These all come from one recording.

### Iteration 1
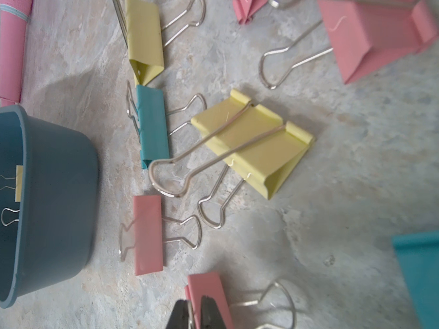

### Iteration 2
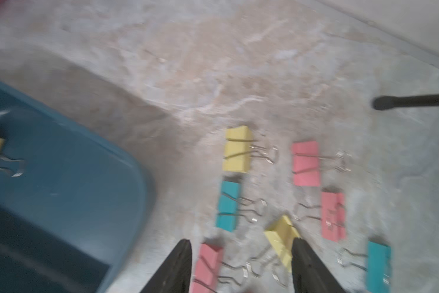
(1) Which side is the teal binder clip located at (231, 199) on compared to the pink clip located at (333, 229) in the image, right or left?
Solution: left
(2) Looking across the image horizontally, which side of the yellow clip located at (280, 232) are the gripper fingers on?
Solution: left
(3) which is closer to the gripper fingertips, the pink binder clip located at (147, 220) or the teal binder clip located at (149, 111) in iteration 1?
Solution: pink binder clip
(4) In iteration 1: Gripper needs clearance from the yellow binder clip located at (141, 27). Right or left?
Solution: right
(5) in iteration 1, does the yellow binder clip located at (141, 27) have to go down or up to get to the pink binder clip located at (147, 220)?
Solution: down
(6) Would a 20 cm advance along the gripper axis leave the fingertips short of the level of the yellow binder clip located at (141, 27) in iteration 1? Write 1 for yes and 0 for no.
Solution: 0
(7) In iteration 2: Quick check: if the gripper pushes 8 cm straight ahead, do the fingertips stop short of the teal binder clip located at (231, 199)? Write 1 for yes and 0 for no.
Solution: 1
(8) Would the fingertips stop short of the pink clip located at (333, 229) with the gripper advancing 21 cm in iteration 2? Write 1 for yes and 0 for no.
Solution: 0
